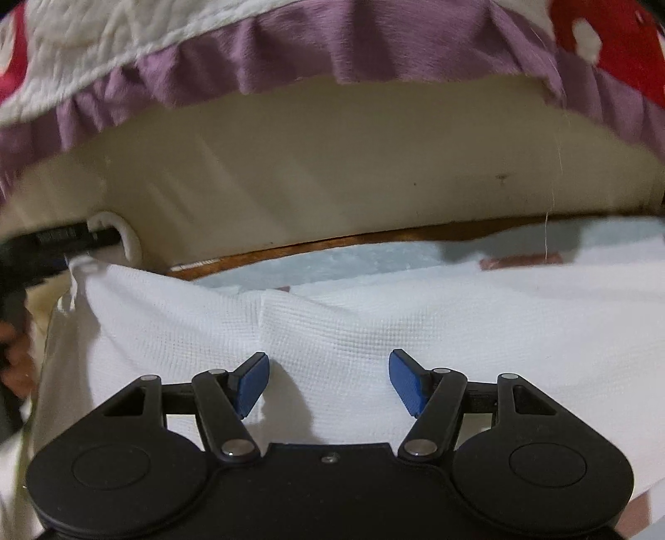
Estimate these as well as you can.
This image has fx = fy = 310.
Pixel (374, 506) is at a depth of 0.042 metres.
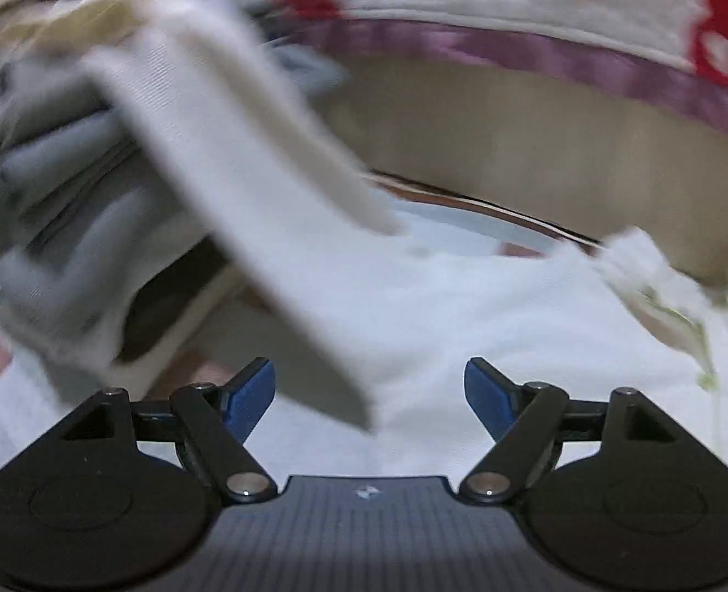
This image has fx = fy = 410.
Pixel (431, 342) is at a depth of 0.257 metres.
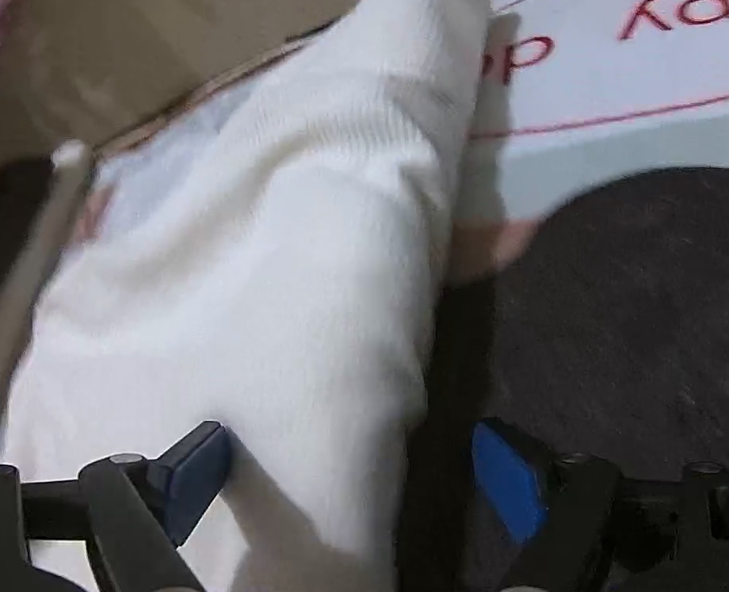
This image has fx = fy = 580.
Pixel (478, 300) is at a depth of 0.184 metres.
